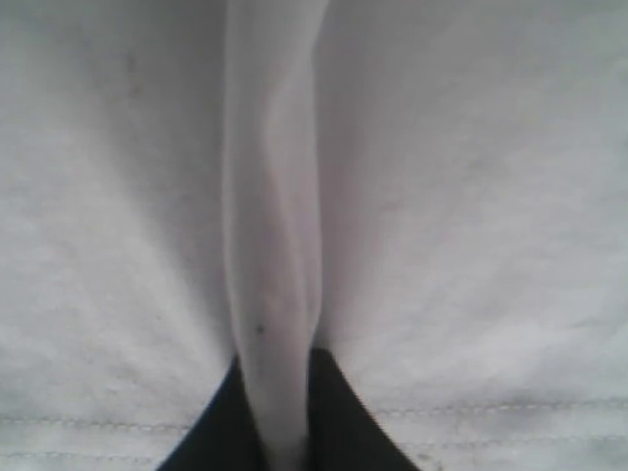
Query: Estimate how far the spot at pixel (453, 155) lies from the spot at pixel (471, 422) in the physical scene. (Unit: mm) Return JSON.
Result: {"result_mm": 61}
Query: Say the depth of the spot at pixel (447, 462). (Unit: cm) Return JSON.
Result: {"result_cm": 13.8}
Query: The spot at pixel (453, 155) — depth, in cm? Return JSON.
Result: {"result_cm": 11.1}
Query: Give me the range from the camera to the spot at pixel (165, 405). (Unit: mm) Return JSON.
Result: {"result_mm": 134}
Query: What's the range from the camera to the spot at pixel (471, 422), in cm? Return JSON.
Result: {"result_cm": 13.7}
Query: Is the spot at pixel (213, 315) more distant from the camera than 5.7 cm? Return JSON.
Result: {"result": true}
